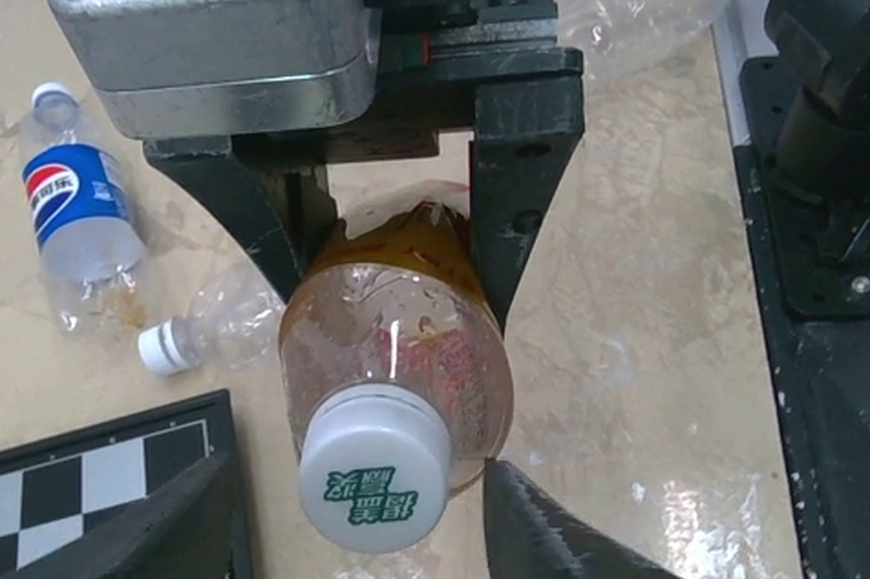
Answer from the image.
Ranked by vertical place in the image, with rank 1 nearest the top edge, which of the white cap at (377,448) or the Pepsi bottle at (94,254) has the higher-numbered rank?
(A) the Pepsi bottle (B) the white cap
(B)
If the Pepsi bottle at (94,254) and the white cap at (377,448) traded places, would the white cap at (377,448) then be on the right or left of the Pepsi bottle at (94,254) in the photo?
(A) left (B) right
(A)
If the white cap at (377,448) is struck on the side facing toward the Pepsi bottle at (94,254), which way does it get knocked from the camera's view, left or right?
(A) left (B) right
(B)
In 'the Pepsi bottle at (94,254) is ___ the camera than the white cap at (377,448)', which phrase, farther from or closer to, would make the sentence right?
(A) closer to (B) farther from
(B)
